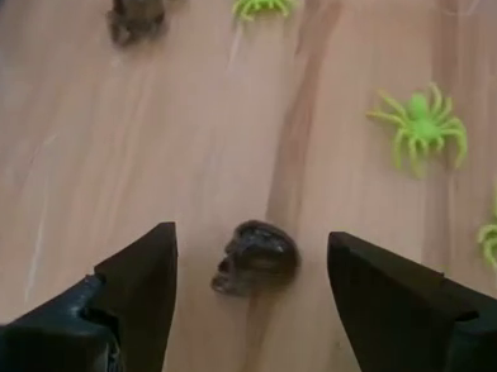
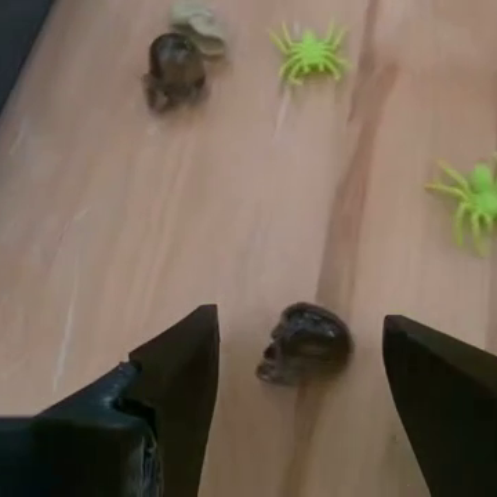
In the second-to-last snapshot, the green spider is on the right.
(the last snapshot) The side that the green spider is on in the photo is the right.
